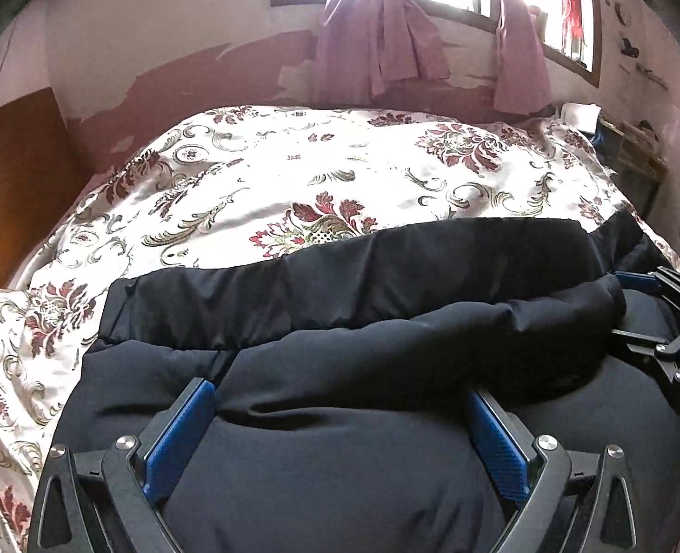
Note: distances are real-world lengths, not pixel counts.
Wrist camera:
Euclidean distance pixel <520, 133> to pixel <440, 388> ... 49.0 inches.
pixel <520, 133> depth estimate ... 35.8 inches.
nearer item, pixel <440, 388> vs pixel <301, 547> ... Pixel <301, 547>.
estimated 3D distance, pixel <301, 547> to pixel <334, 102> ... 45.1 inches.
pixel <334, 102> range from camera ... 36.8 inches.
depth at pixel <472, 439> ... 3.7 inches.
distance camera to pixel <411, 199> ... 14.8 inches.
